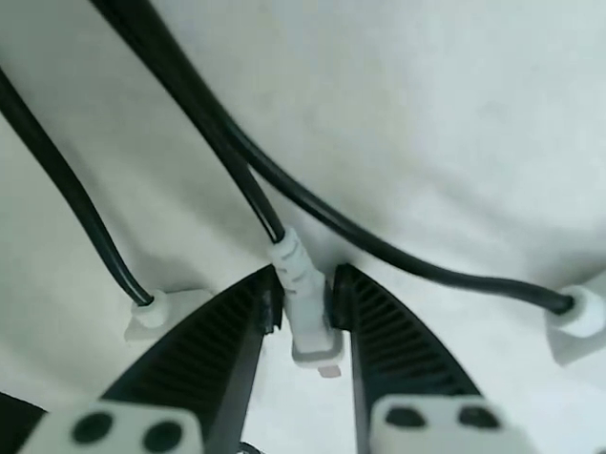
Prompt: Say which is nearer to the lens: the surface at column 118, row 279 or the surface at column 590, row 290.
Response: The surface at column 590, row 290

Prompt: Say which is nearer to the lens: the white fitting @ column 155, row 314 or the surface at column 315, row 409.
Response: The white fitting @ column 155, row 314

Prompt: Say which is nearer to the lens: the surface at column 259, row 191 or the surface at column 167, row 256.
Response: The surface at column 259, row 191

Prompt: How far into the scene is the surface at column 360, row 78, counting from the camera in cm? A rough figure will do. Say it as you would aloud.
Response: Eight centimetres

Prompt: For this image, determine the depth of the surface at column 303, row 104. Give it in cm. A rough figure will do. Say it as you would aloud.
Response: Nine centimetres

Prompt: Could you tell me how far apart the white fitting @ column 155, row 314 and the surface at column 167, row 256 really are in cm? A rough figure will do. Say it as you would aloud.
Response: Two centimetres

